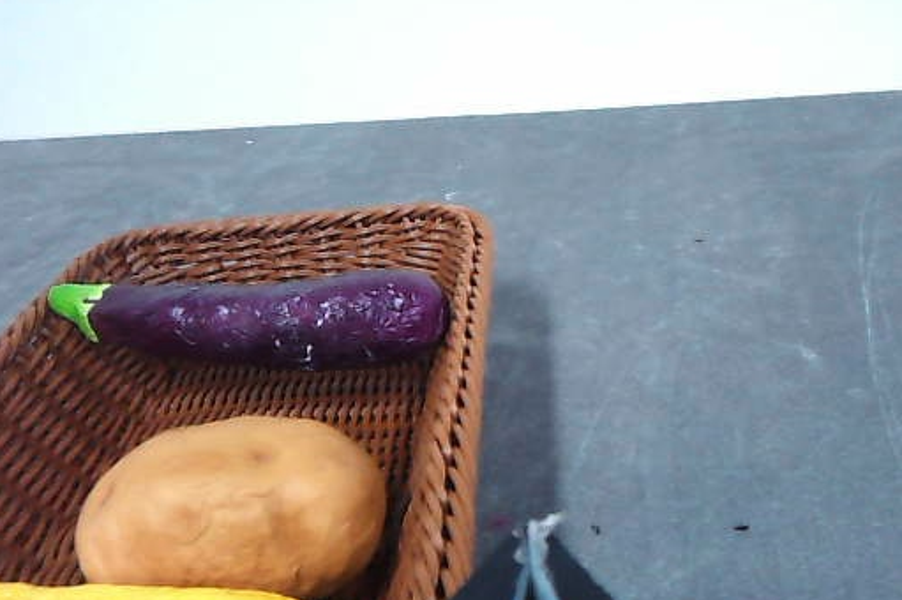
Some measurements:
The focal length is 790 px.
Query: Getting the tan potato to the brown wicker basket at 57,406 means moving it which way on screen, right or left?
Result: left
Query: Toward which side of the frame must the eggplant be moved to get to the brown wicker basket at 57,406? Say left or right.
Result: left
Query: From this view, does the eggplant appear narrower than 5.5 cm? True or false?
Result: True
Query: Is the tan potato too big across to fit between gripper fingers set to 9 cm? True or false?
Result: False
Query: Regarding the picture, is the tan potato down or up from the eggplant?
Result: down
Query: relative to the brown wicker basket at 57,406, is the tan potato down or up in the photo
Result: down
